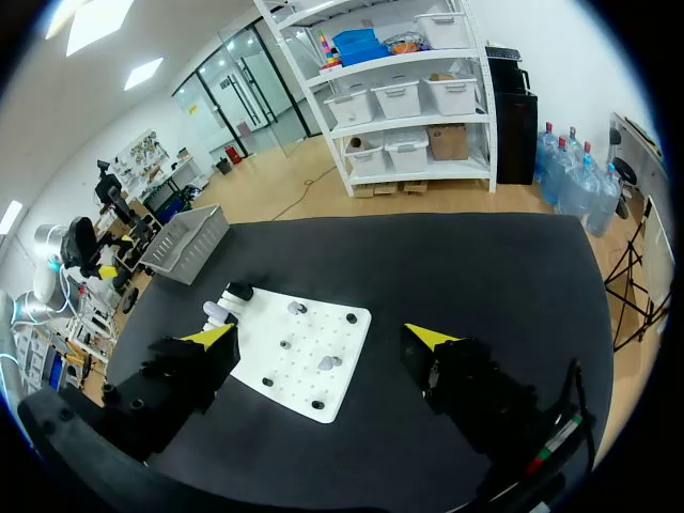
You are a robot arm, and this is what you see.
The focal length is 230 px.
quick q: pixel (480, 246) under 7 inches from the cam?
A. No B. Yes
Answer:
A.
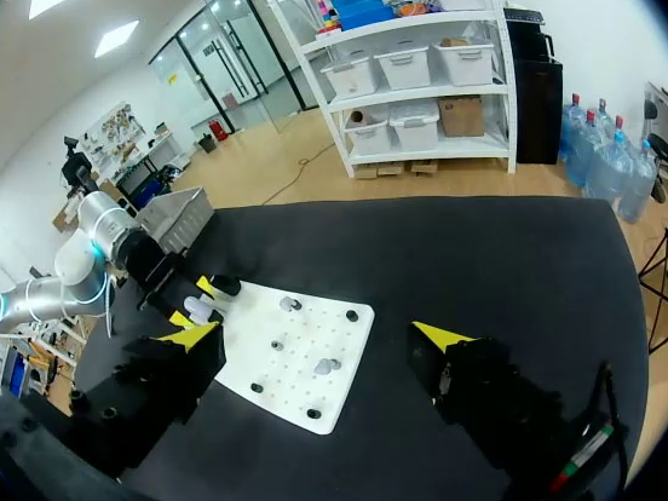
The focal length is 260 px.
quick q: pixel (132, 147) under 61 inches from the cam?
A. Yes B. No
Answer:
B.
